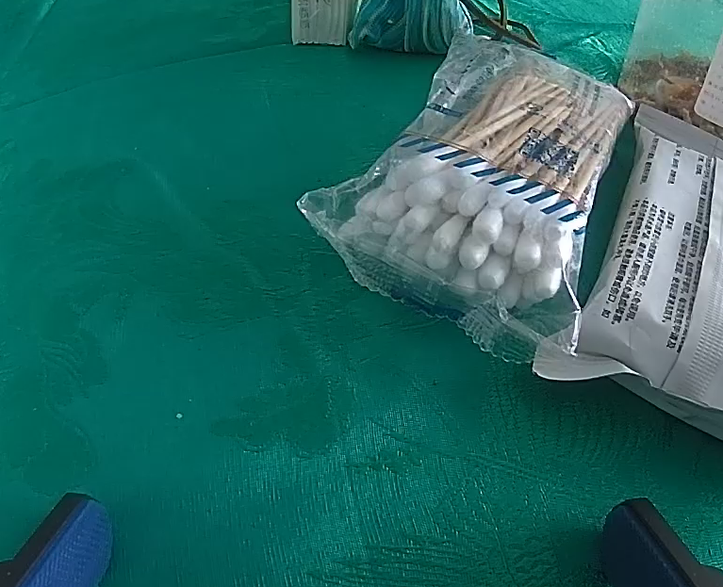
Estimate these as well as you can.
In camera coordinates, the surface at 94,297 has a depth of 153 mm.
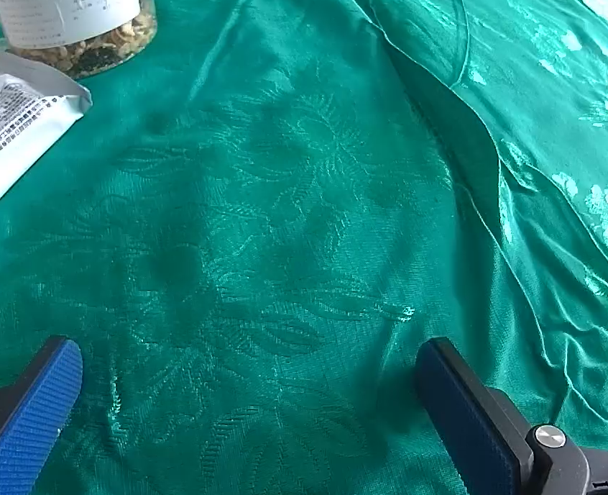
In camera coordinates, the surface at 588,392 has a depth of 114 mm.
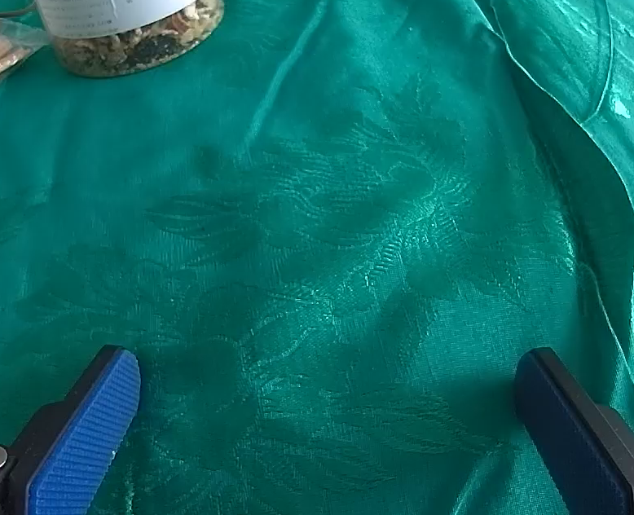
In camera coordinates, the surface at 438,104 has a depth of 169 mm.
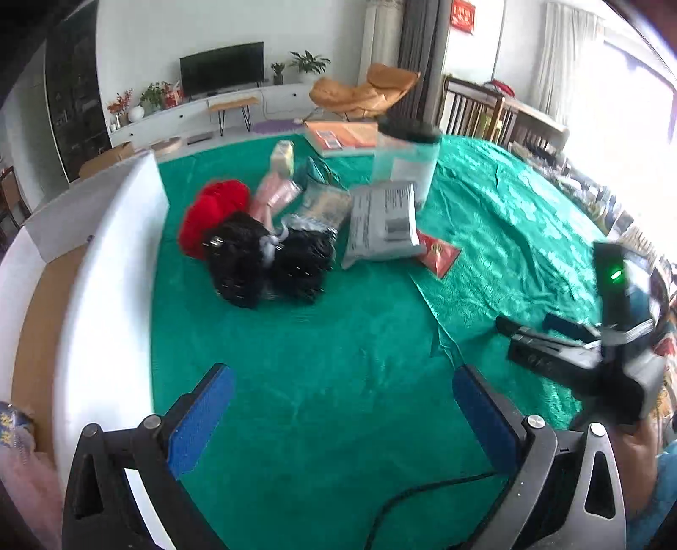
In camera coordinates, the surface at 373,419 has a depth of 172 mm.
